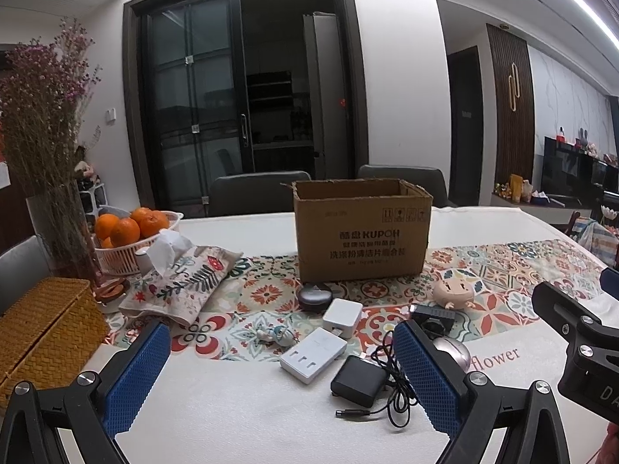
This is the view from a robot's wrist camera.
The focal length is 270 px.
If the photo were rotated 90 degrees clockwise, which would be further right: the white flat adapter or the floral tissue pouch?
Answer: the floral tissue pouch
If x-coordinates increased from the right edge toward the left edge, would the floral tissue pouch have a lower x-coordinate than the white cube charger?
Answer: no
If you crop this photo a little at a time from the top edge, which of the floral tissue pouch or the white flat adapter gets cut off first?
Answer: the floral tissue pouch
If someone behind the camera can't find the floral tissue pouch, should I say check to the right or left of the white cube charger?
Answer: left
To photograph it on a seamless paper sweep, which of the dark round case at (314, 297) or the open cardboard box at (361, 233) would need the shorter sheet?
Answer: the dark round case
